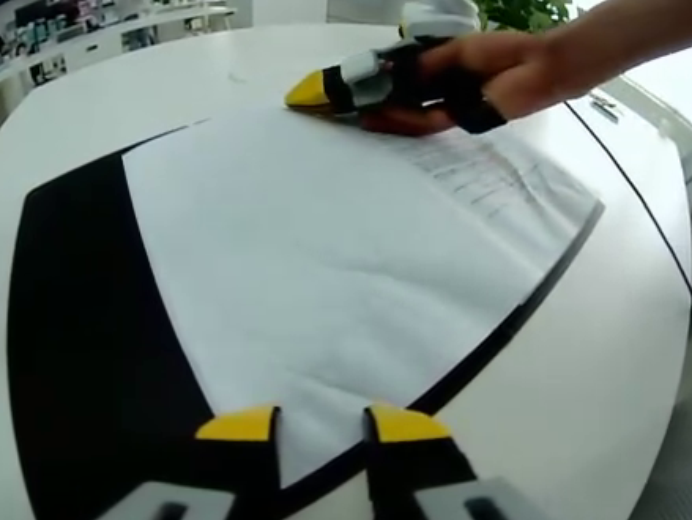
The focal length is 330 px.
Judging by eye, the spot at column 281, row 172 is 9.1 inches from the camera.
Along the optical axis, the spot at column 475, row 150 is offset behind the spot at column 317, row 167 by 1.9 inches.
Weighing the spot at column 561, row 73 against the spot at column 81, row 429 for camera distance, the nearer is the spot at column 81, row 429.
